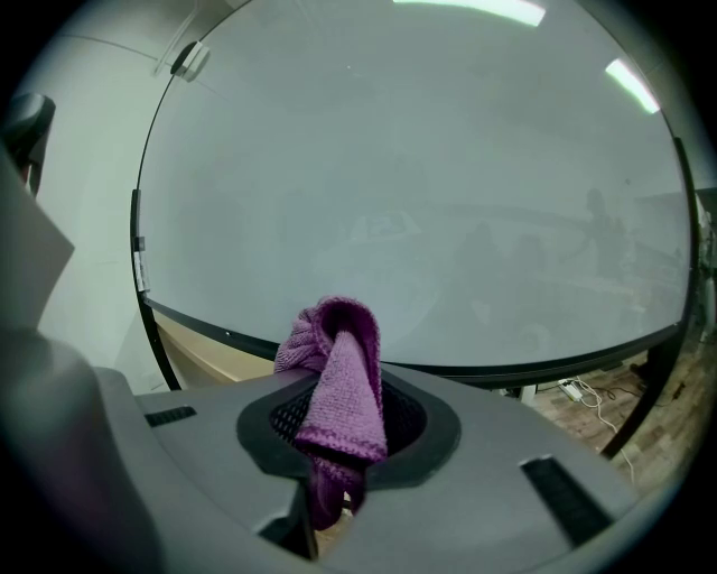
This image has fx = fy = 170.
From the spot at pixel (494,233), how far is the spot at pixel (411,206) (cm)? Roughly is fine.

12 cm

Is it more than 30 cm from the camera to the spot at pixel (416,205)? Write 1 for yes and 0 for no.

0

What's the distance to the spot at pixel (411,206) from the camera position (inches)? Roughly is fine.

8 in

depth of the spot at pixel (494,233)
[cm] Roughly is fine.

19 cm

